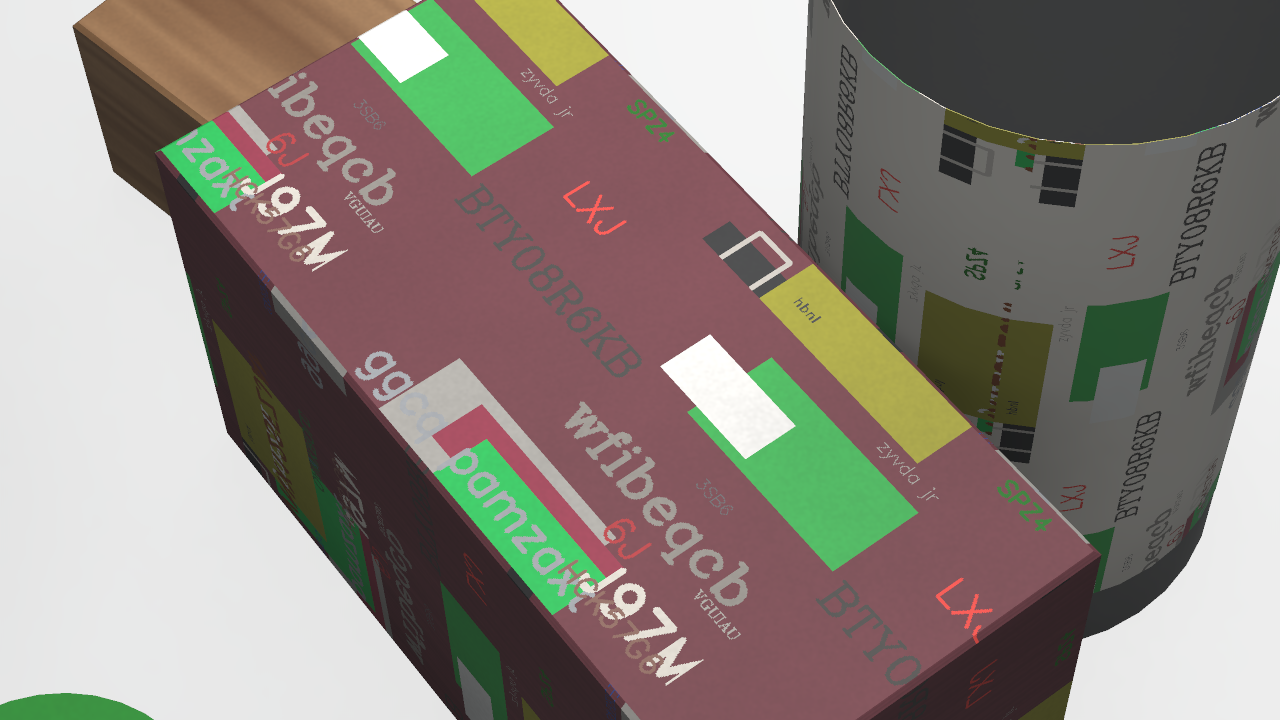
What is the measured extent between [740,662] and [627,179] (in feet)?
0.259

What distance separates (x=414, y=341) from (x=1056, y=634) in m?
0.096

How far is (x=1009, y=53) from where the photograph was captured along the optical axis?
1.104 feet

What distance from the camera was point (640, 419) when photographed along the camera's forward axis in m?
0.387

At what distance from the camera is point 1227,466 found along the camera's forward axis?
472 mm

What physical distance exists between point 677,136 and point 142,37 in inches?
4.24

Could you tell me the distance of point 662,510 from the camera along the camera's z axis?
1.245 ft

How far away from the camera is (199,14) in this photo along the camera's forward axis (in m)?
0.476

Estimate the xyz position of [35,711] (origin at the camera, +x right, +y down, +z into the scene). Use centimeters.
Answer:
(-5.6, 3.2, 26.5)

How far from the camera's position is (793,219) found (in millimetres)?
502

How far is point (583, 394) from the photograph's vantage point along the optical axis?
39.0cm

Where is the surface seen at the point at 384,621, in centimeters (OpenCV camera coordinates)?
(-4.0, 4.1, 45.4)

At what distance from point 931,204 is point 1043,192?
0.056 ft

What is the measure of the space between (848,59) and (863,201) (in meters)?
0.024

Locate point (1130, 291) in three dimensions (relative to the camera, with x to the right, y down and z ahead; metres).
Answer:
(0.064, -0.009, 0.373)

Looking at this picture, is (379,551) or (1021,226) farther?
(379,551)

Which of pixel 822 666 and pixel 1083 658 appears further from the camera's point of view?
pixel 1083 658

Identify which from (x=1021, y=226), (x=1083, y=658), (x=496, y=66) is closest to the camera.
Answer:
(x=1021, y=226)

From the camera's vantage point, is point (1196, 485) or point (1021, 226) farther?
point (1196, 485)

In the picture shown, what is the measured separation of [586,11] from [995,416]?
6.30 inches

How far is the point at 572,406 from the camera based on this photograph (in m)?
0.389

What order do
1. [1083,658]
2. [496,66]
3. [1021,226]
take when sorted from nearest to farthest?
[1021,226]
[496,66]
[1083,658]

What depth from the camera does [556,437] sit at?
1.267 ft
